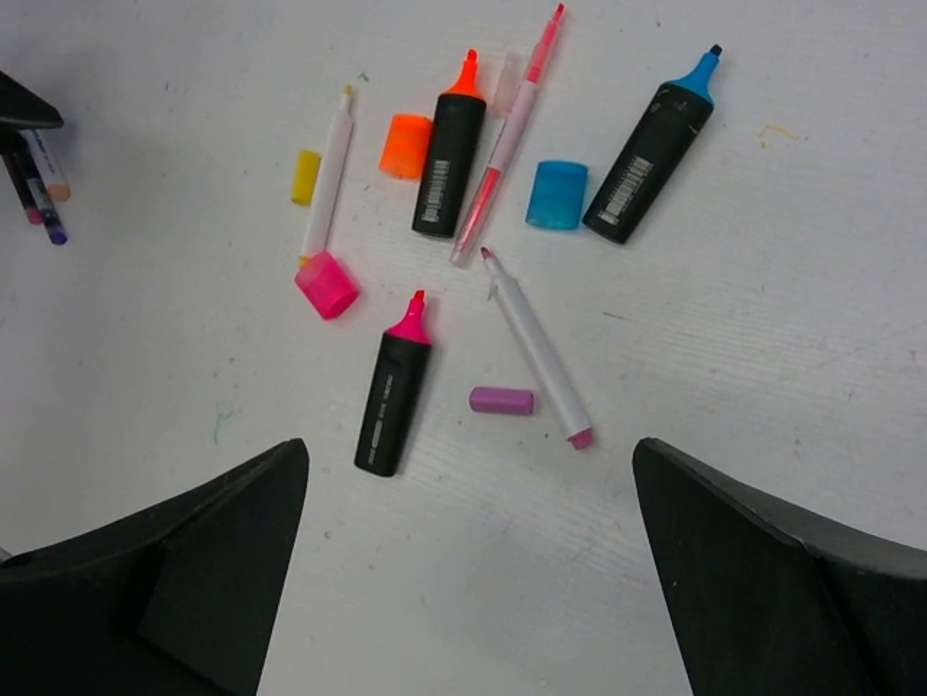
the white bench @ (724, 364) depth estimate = 25.5 centimeters.
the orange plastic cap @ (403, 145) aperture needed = 2.4 centimeters.
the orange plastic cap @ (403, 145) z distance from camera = 30.9 centimeters.
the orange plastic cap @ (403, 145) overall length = 3.4 centimeters.
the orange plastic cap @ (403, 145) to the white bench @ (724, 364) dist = 19.9 centimeters.
